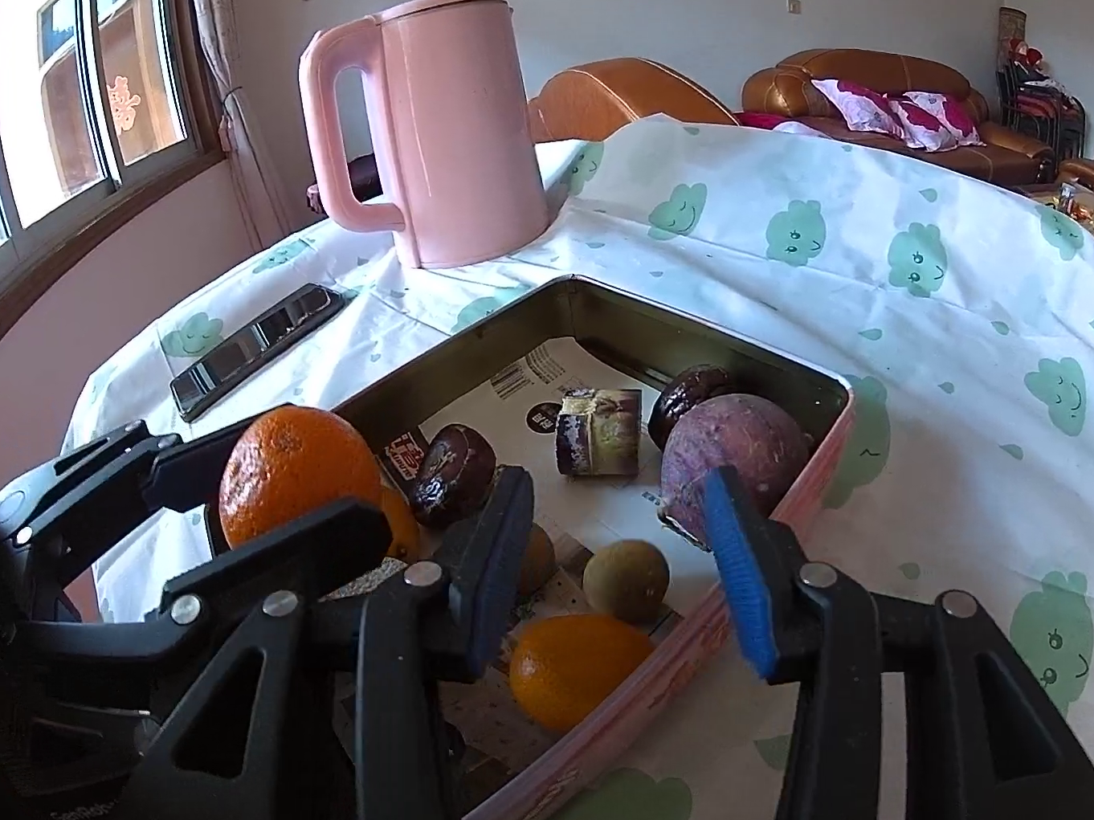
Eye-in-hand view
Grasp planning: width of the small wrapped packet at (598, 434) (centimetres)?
About 3.0 centimetres.
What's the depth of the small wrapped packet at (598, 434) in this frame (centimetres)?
Roughly 17.3 centimetres.
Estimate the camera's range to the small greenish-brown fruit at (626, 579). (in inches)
Maybe 5.0 inches.
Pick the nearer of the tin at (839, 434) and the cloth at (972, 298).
The closer one is the tin.
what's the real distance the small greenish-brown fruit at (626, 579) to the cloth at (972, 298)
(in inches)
Just about 11.1 inches.
